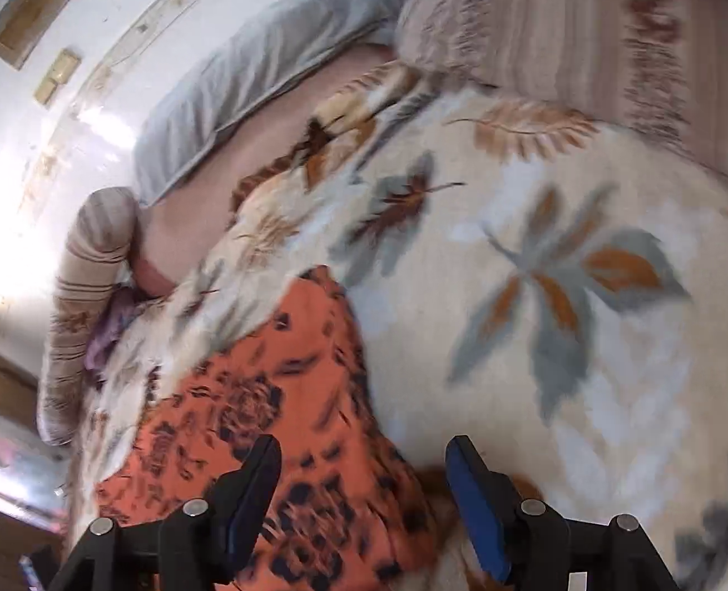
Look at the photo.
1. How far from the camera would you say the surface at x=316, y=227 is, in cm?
~40.4 cm
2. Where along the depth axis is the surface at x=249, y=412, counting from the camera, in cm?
~24.9 cm
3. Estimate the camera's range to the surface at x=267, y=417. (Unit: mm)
~234 mm
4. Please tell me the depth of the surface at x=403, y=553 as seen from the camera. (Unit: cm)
~12.3 cm
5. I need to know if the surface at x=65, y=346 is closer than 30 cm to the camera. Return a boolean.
false
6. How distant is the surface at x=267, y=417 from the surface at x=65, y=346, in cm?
~68.4 cm
